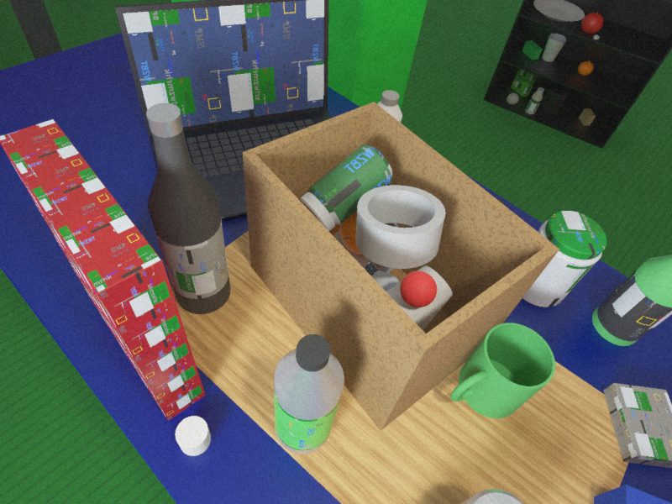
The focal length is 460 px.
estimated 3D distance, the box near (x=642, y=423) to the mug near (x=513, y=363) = 0.165m.
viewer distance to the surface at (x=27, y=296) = 0.630m.
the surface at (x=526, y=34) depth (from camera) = 2.288m.
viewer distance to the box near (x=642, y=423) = 0.576m.
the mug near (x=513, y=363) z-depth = 0.614m.
